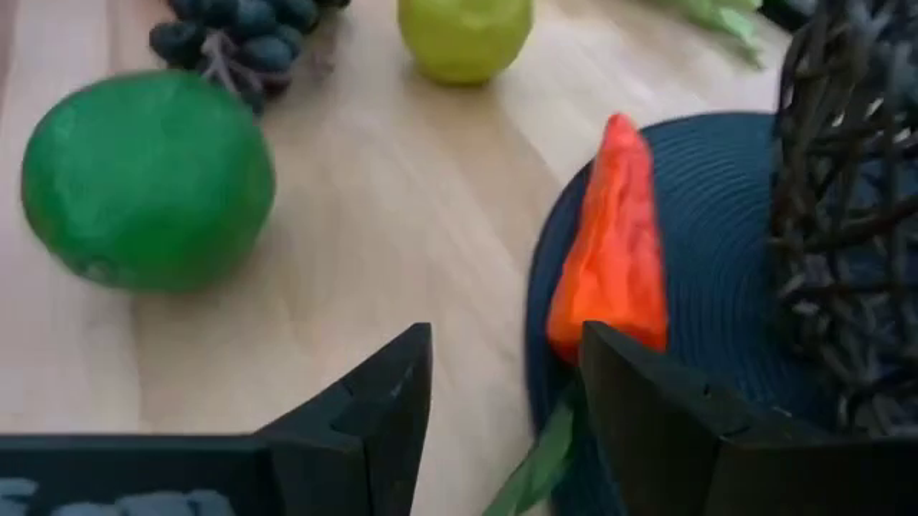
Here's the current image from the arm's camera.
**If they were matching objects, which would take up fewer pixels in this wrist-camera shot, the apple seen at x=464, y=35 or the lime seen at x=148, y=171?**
the apple

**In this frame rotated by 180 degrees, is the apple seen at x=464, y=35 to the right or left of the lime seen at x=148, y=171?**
left

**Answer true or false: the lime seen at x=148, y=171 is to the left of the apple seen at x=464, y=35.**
true

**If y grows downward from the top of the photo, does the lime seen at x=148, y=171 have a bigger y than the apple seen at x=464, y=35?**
yes

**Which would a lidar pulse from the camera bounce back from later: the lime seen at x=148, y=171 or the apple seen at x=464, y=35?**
the apple

